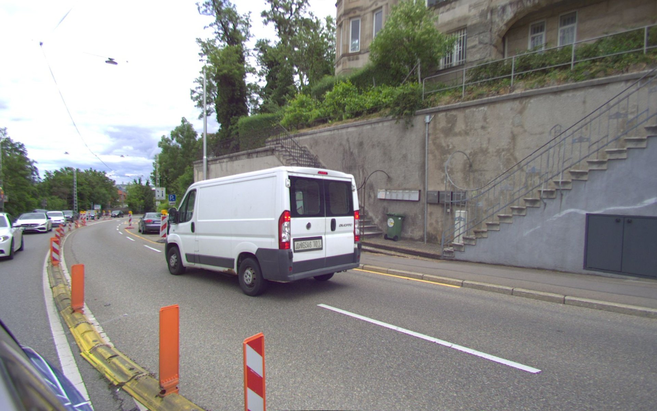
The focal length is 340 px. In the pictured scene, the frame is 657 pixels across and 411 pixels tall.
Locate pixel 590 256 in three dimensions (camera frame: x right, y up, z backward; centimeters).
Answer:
(527, -100, -674)

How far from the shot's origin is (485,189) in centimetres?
970

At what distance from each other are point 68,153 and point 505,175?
49138 mm

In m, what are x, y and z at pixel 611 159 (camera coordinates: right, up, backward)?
(5.50, 0.82, -6.52)

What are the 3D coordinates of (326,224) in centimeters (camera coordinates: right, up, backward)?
(4, -28, -491)

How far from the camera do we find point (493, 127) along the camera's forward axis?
9.39 meters

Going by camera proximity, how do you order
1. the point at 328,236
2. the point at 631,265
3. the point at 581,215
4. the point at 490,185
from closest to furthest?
the point at 328,236 → the point at 631,265 → the point at 581,215 → the point at 490,185

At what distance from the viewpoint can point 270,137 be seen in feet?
60.6

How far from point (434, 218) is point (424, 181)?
1206 millimetres

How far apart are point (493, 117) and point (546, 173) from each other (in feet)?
6.57

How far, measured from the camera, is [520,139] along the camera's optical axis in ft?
29.3

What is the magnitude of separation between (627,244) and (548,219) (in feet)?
4.37

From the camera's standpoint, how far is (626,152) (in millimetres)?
6345

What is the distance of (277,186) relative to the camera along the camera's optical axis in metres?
5.42

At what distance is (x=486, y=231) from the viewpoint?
8.24 m

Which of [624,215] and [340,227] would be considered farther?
[624,215]

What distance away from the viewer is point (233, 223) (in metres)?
6.18

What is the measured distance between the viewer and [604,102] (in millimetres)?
6590

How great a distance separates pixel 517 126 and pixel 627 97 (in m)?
2.17

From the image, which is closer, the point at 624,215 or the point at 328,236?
the point at 328,236

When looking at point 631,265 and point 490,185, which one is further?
point 490,185

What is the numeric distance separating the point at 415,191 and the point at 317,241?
267 inches

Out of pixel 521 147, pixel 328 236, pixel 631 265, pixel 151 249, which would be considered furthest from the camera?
pixel 151 249
